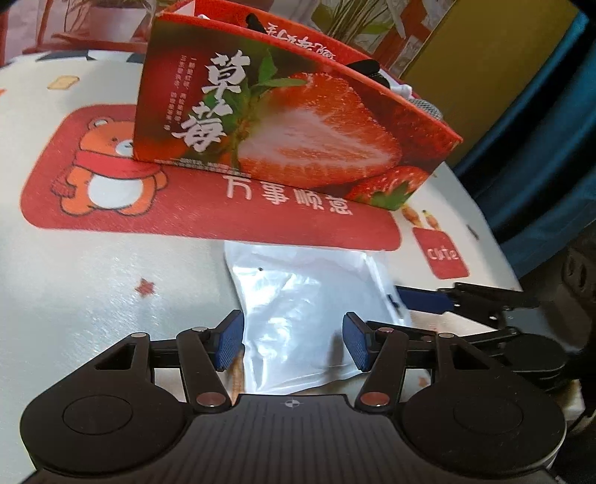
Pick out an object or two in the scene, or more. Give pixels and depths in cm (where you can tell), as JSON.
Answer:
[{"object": "white patterned tablecloth", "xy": [73, 290], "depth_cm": 12.9}, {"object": "red strawberry box", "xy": [298, 123], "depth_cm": 21.0}, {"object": "blue curtain", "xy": [539, 130]}, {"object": "red bear mat", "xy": [186, 209], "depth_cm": 20.3}, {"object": "clear plastic zip bag", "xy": [305, 305]}]

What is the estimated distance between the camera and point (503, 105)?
54.0 centimetres

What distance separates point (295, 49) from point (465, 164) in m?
0.74

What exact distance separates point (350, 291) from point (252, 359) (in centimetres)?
9.3

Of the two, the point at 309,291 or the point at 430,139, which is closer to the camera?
the point at 309,291

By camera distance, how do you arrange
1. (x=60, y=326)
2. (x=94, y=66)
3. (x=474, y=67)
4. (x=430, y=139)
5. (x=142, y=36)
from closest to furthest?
1. (x=60, y=326)
2. (x=430, y=139)
3. (x=94, y=66)
4. (x=142, y=36)
5. (x=474, y=67)

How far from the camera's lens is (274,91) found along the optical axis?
7.17 inches

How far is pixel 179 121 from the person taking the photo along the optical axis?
0.19 meters

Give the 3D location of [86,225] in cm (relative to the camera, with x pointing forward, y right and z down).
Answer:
(15.5, -14.4, -1.9)

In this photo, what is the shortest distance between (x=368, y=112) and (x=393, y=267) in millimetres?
153

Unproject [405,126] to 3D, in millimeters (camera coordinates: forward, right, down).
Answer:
(226, 105, -117)

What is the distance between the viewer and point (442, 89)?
60.4 cm

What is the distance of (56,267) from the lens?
0.423 feet

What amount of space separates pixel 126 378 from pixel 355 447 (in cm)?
6.1

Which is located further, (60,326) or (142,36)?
(142,36)

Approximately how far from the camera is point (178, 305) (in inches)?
6.21

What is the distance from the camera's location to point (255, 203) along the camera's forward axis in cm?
23.9

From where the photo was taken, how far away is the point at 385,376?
7.0cm
